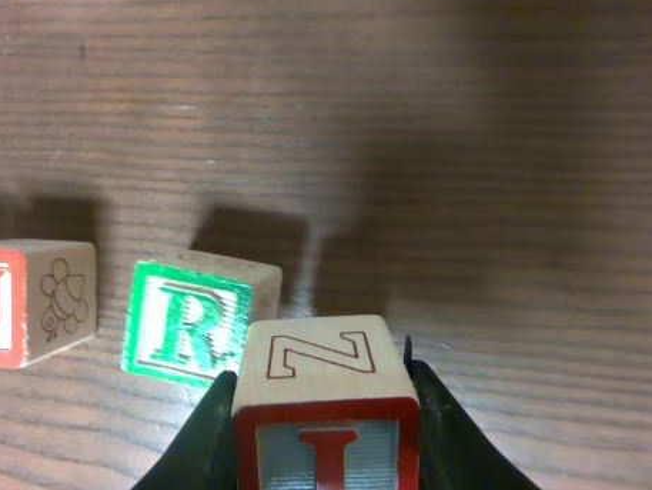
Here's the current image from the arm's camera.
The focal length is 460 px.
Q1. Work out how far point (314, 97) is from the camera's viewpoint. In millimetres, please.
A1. around 130 millimetres

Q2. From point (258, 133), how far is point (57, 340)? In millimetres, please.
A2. around 80 millimetres

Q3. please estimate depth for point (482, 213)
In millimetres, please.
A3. around 127 millimetres

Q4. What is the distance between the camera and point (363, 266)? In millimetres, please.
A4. around 132 millimetres

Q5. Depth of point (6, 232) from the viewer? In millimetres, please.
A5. around 145 millimetres

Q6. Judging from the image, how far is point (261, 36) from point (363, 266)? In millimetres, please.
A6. around 72 millimetres

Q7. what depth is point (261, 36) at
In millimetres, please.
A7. around 131 millimetres

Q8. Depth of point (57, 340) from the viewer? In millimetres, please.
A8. around 125 millimetres

